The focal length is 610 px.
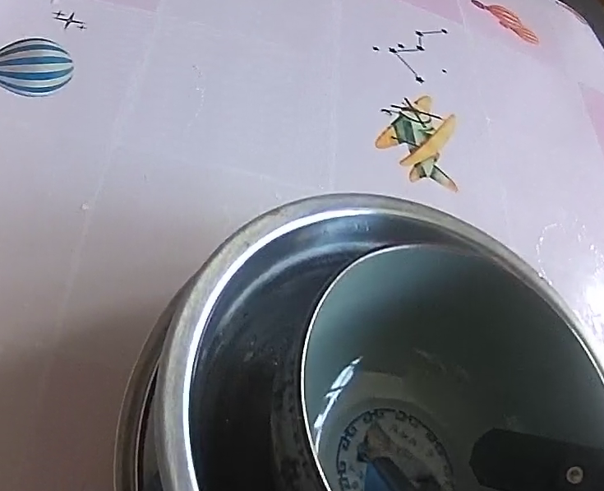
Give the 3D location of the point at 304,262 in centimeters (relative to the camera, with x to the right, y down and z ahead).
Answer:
(0.1, 0.5, 17.2)

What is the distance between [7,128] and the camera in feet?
0.791

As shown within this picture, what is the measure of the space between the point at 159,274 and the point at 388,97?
0.582 ft

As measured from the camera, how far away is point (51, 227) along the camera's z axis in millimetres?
225

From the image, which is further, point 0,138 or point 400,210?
point 0,138

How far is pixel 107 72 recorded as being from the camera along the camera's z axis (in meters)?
0.278

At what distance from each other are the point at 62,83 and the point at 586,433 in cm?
26.0

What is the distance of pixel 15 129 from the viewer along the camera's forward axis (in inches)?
9.56

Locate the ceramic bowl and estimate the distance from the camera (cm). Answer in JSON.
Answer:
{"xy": [436, 330], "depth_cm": 19.6}

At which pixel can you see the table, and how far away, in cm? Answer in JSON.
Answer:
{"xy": [75, 231], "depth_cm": 22.8}

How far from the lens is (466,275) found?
0.620ft

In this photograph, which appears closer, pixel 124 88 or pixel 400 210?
pixel 400 210

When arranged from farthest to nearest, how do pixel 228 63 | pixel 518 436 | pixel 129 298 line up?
pixel 228 63
pixel 129 298
pixel 518 436

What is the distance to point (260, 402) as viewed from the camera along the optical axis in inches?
5.80

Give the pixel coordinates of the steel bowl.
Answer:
(190,428)

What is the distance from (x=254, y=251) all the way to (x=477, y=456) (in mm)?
93

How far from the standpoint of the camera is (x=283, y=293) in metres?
0.165

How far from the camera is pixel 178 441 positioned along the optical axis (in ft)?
0.390

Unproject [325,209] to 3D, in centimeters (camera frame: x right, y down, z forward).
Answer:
(0.7, -1.0, 17.4)

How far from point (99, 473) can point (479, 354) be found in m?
0.132
